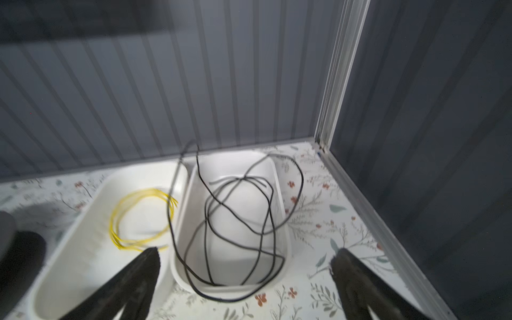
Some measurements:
(1) How far are the pincers' tips from the white tray at column 86, row 261? Measure in cm. A rough figure will do.
Solution: I estimate 33 cm.
